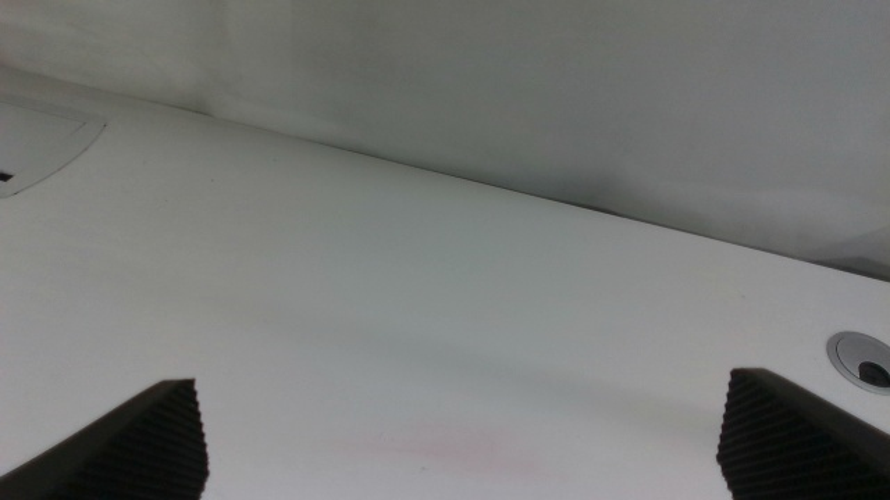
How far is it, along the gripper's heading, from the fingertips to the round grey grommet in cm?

Around 30.0 cm.

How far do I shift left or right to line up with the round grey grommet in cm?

Right by 28.7 cm.

